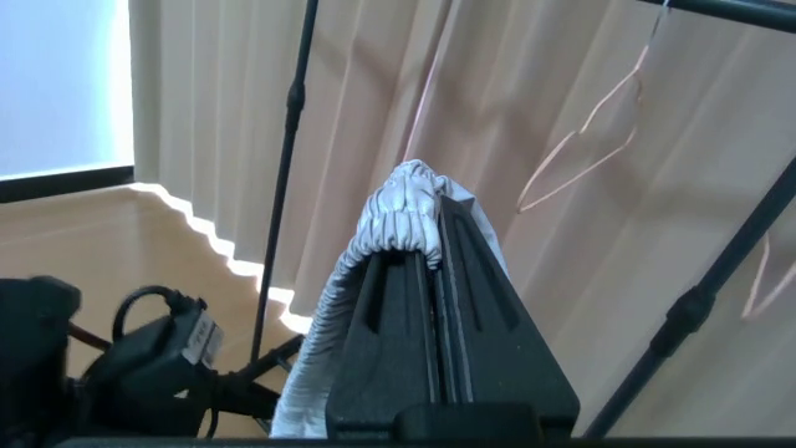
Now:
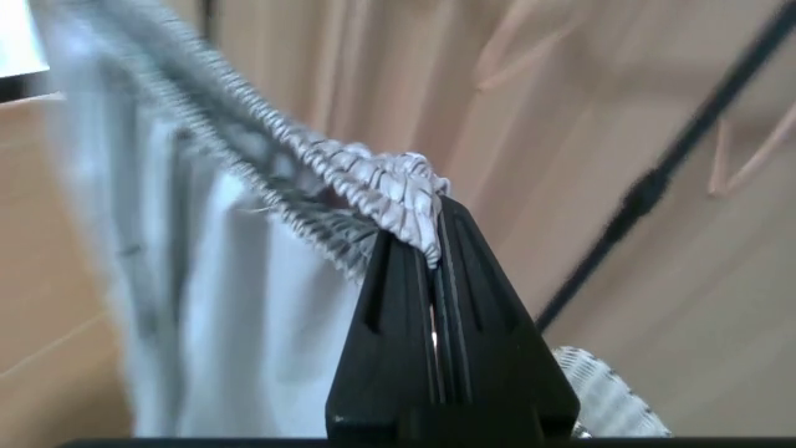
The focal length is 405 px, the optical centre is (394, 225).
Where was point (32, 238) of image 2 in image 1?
[100, 308]
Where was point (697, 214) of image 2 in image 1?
[752, 337]
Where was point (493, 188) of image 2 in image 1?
[535, 295]
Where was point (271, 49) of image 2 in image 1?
[338, 158]
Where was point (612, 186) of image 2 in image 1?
[657, 301]
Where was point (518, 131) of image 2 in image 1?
[560, 242]
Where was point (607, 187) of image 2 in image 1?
[652, 302]
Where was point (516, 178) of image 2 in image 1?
[559, 287]
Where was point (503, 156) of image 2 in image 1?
[546, 264]
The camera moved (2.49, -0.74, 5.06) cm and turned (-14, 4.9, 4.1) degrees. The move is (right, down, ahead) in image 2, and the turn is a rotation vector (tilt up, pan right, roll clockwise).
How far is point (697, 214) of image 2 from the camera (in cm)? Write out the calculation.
In image 1: (752, 337)
Lens distortion: small
With the camera's turn undone = (752, 337) rotated by (14, -4.9, -4.1) degrees = (689, 209)
Parallax in x = 689 - 697 = -8 px, too small to triangulate
Depth by eye ≈ 75.2 cm
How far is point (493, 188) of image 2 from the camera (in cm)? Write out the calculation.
In image 1: (535, 295)
Lens distortion: small
With the camera's turn undone = (535, 295) rotated by (14, -4.9, -4.1) degrees = (497, 186)
Parallax in x = 497 - 493 = 4 px, too small to triangulate
Depth by eye ≈ 87.2 cm
